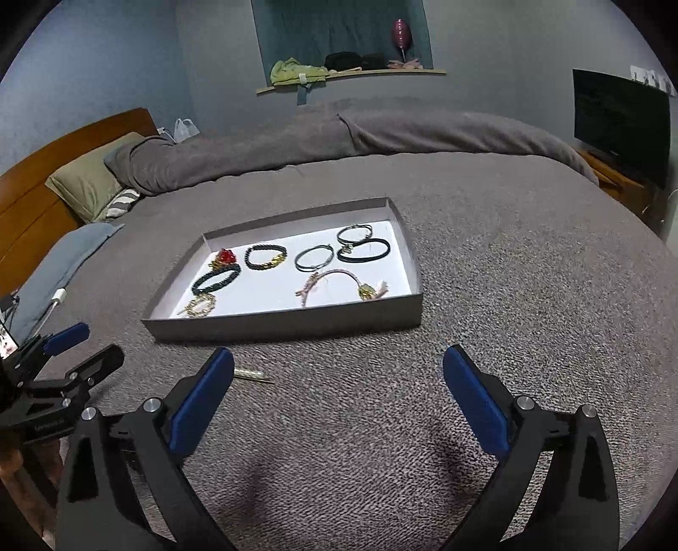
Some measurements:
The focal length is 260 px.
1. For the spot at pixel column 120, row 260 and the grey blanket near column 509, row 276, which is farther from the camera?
spot at pixel column 120, row 260
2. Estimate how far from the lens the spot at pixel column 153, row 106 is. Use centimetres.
127.6
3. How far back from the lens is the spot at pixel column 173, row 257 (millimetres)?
400
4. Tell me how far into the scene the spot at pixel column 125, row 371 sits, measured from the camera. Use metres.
0.212
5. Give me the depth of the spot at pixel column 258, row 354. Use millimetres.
211
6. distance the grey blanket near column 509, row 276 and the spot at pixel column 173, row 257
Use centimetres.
50.0
